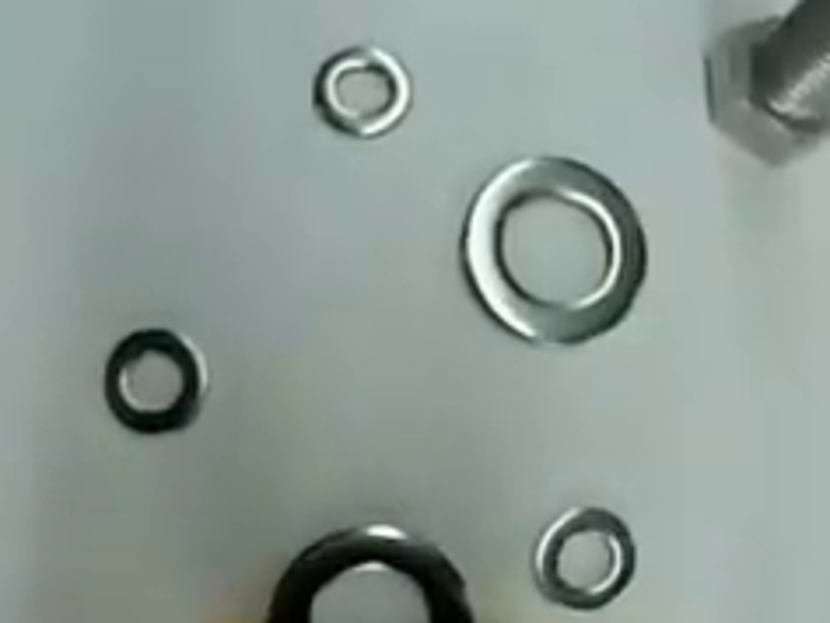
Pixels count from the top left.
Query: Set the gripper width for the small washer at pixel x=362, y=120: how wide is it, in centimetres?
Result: 1.9 centimeters
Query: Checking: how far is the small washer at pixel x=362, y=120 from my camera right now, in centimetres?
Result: 14.2 centimeters
